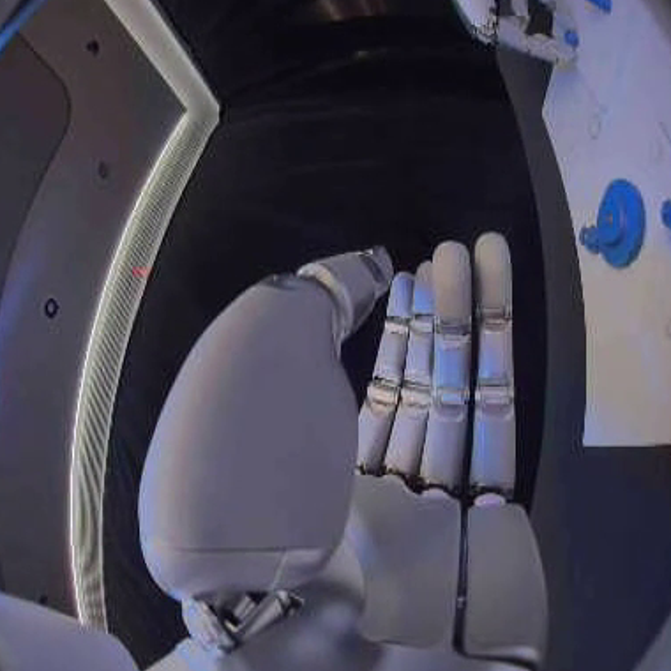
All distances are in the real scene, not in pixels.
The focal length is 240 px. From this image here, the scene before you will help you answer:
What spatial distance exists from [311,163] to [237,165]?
52.0 cm

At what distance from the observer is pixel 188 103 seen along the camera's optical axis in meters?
1.302

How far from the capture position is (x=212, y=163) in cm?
127.6

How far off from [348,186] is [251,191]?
20.02 inches

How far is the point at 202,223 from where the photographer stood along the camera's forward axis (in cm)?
114.3

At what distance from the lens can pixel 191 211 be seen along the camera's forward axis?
1228 mm

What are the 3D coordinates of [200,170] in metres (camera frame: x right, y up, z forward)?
(-0.912, 0.893, 1.324)

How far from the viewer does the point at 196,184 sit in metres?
1.289

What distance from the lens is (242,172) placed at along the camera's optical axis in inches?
43.90

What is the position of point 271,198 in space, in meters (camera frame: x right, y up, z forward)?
(-0.286, 0.488, 0.981)

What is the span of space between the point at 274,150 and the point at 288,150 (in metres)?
0.099

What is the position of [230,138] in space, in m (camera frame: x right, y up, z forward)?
(-0.685, 1.030, 1.278)

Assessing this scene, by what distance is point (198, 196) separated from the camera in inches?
48.62

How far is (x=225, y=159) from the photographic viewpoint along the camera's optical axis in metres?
1.225

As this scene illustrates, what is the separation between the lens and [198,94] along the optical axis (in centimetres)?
134.3
